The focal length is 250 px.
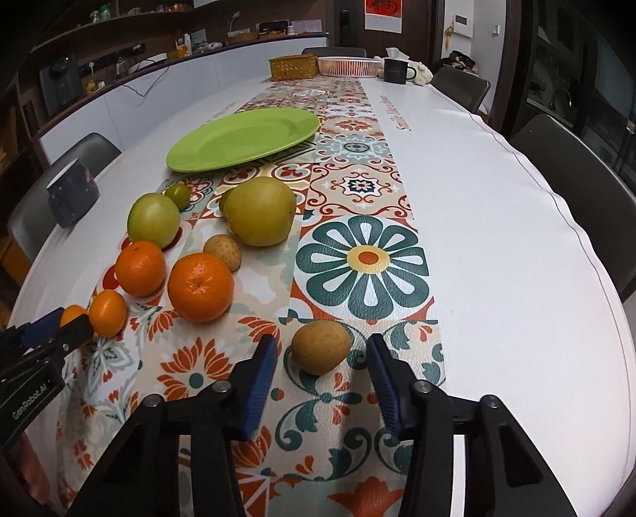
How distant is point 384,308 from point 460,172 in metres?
0.216

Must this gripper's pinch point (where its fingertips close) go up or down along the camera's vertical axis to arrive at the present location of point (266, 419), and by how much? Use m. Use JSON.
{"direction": "down", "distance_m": 0.037}

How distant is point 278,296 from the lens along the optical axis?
5.91 inches

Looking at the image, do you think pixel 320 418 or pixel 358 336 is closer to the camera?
pixel 320 418

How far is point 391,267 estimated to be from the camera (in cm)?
16.0

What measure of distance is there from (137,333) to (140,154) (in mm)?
435

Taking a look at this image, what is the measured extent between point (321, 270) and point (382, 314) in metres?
0.049

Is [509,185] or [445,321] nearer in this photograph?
[445,321]

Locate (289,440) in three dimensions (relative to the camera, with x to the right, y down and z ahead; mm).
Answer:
(-16, 82, 100)

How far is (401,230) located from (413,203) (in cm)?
4.2

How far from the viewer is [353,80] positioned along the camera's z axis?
62.7 centimetres

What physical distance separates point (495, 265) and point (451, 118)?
16.92 inches

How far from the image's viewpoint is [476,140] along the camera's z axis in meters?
0.323

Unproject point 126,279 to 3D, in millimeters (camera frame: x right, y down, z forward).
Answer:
(-133, 4, 128)

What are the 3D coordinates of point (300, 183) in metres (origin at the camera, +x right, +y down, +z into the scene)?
(-0.020, -0.086, 0.223)

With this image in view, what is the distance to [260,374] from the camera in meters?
0.087

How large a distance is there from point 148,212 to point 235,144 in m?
0.191

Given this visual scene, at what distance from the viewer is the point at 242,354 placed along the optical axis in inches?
5.02

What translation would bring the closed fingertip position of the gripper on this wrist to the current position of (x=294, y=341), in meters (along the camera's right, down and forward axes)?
(-0.014, -0.004, -0.015)

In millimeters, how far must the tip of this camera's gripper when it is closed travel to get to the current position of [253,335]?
41

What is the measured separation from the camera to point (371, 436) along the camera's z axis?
0.100 metres

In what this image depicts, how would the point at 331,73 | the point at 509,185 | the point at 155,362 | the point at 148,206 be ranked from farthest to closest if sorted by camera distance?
the point at 331,73 → the point at 509,185 → the point at 148,206 → the point at 155,362

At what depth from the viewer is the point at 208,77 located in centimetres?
122.4

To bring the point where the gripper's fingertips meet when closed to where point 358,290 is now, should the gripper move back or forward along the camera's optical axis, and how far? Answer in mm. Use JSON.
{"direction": "forward", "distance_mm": 21}

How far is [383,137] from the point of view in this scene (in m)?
0.296

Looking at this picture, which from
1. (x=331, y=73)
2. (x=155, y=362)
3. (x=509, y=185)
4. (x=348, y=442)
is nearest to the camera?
(x=348, y=442)

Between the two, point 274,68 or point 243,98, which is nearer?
point 243,98
